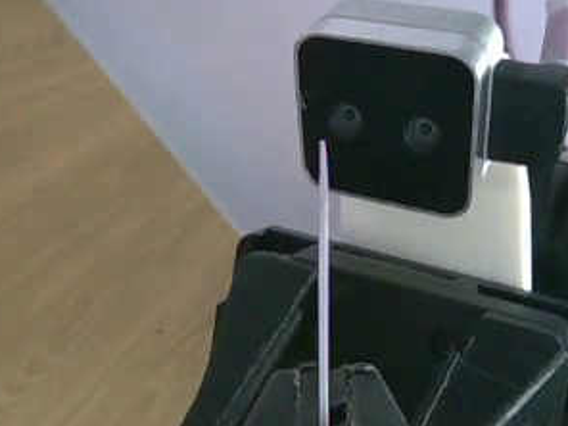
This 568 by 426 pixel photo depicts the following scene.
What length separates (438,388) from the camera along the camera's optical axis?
14.8 cm

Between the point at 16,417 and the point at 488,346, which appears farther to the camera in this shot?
the point at 16,417

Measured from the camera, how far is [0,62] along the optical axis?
627mm

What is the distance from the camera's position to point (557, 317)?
0.558 feet

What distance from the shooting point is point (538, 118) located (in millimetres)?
159

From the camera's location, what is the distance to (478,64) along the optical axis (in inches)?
5.89

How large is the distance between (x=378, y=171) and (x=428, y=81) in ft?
0.09

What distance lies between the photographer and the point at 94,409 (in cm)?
52.9

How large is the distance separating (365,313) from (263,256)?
1.13 inches

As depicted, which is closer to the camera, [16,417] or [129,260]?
[16,417]

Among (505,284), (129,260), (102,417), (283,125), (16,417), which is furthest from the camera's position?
(283,125)

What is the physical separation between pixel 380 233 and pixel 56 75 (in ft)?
1.77

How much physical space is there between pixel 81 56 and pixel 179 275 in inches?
9.13

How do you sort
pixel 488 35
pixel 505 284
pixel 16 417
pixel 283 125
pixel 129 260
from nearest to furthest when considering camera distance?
pixel 488 35 < pixel 505 284 < pixel 16 417 < pixel 129 260 < pixel 283 125

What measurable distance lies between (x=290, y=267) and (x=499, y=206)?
5.2cm

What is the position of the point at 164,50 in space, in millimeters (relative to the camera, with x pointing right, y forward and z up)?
(-119, 750, 163)

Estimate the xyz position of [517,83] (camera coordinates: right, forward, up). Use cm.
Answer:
(5.0, 15.6, 2.8)

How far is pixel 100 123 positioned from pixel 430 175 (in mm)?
557

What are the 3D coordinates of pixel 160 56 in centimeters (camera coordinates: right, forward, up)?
(-12.4, 75.3, 15.8)

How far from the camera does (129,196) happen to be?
2.175 feet

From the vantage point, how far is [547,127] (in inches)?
6.29

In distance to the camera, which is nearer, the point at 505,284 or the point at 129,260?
the point at 505,284

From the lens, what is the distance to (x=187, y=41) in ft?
2.42
